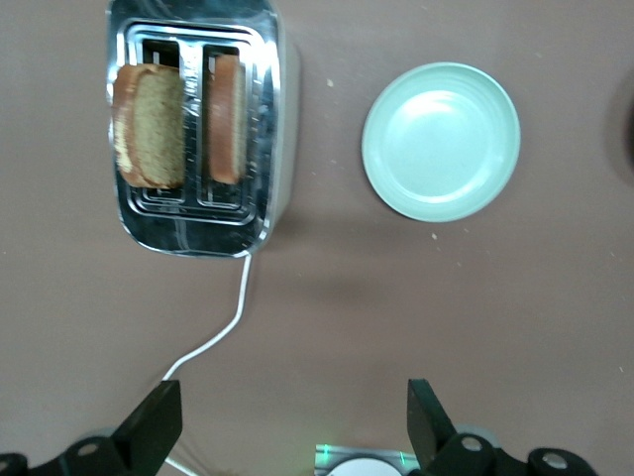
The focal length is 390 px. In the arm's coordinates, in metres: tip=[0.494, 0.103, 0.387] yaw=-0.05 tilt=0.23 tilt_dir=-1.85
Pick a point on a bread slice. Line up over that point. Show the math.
Bread slice: pixel (149, 89)
Going straight down, the gripper lands at: (327, 199)
Gap right in the picture ~ -0.137 m
Gap up in the picture ~ 0.135 m
Picture right, in the arm's axes = (cos(yaw), sin(yaw)) = (cos(-0.05), sin(-0.05)) = (0.999, -0.050)
Picture up, in the arm's axes = (-sin(yaw), cos(yaw)) = (0.050, 0.999)
Move = gap right * picture right + gap up * picture up = -0.137 * (0.999, -0.050) + 0.135 * (0.050, 0.999) = (-0.130, 0.142) m
Target = tip + move = (0.494, 0.103) + (-0.130, 0.142) = (0.364, 0.245) m
Length of the move = sqrt((-0.130)**2 + 0.142**2) = 0.193 m
Lined up already (within 0.02 m)? 0.193 >= 0.02, so no
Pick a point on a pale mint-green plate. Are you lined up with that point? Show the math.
Pale mint-green plate: pixel (441, 133)
Going straight down, the gripper lands at: (327, 199)
Gap right in the picture ~ 0.151 m
Gap up in the picture ~ 0.088 m
Picture right, in the arm's axes = (cos(yaw), sin(yaw)) = (cos(-0.05), sin(-0.05)) = (0.999, -0.050)
Picture up, in the arm's axes = (-sin(yaw), cos(yaw)) = (0.050, 0.999)
Move = gap right * picture right + gap up * picture up = 0.151 * (0.999, -0.050) + 0.088 * (0.050, 0.999) = (0.155, 0.080) m
Target = tip + move = (0.494, 0.103) + (0.155, 0.080) = (0.649, 0.183) m
Length of the move = sqrt(0.155**2 + 0.080**2) = 0.174 m
Lined up (within 0.02 m)? 0.174 >= 0.02, so no
